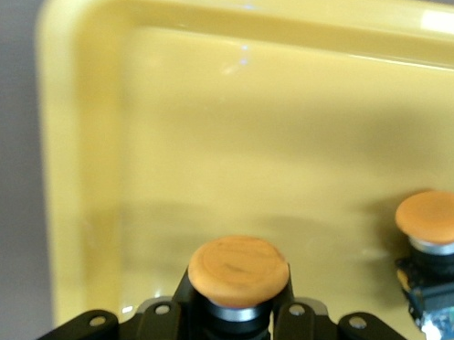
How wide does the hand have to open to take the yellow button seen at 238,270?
The yellow button seen at 238,270 has a width of 3.8 cm.

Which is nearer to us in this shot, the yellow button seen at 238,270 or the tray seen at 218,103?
Of the yellow button seen at 238,270 and the tray seen at 218,103, the camera is closer to the yellow button.

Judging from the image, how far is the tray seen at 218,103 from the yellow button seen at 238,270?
The real-world distance between the tray seen at 218,103 and the yellow button seen at 238,270 is approximately 8.5 cm.

